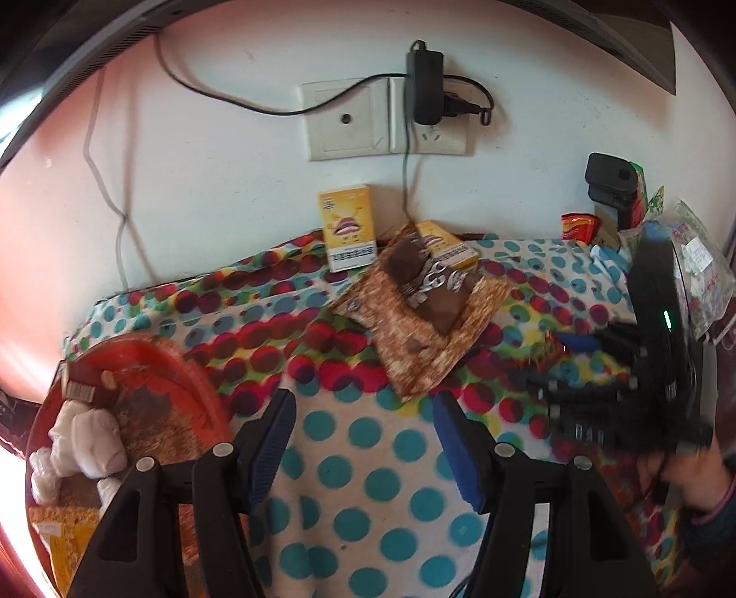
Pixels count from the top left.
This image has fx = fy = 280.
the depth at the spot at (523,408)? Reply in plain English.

The camera is 191 mm from the spot at (523,408).

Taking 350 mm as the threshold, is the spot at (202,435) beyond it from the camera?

no

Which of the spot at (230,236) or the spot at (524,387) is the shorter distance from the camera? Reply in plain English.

The spot at (524,387) sits closer.

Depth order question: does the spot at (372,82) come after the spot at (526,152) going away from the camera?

no

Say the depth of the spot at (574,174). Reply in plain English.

The camera is 274 mm from the spot at (574,174).

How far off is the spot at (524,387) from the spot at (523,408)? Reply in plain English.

Just about 20 mm.

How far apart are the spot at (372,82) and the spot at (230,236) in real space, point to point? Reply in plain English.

I get 233 mm.

